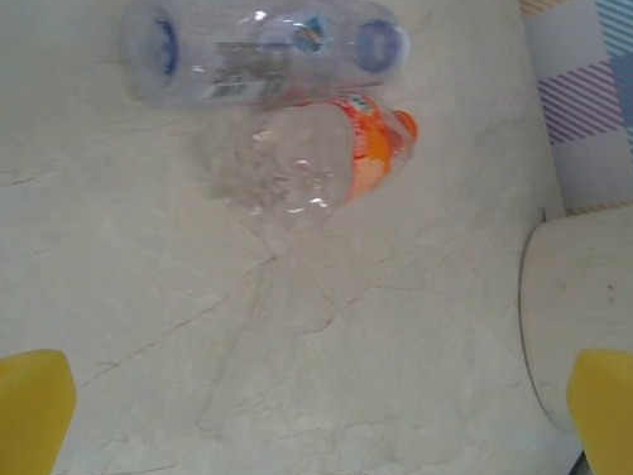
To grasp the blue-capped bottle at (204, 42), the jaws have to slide left.
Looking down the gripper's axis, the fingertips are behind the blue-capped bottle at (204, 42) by 13.2 cm.
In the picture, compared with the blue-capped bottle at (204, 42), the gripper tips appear lower.
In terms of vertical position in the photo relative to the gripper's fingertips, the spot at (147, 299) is further up.
